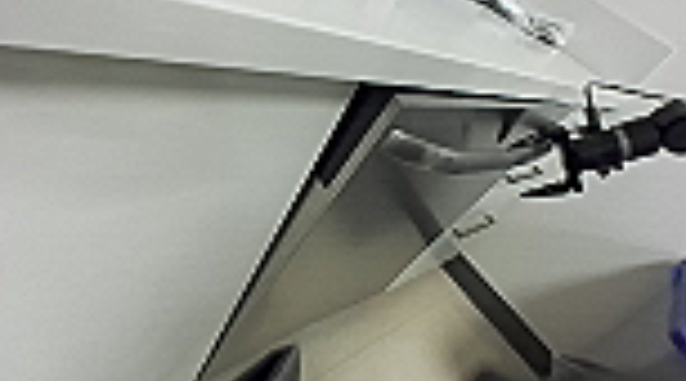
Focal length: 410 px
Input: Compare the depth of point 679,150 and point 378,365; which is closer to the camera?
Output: Point 679,150.
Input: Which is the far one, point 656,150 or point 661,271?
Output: Point 661,271.
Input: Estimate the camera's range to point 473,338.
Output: 143.2 centimetres.
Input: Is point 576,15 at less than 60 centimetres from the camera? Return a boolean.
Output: False
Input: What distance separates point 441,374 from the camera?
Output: 126.4 centimetres.
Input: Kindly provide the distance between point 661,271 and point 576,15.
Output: 78.6 centimetres.
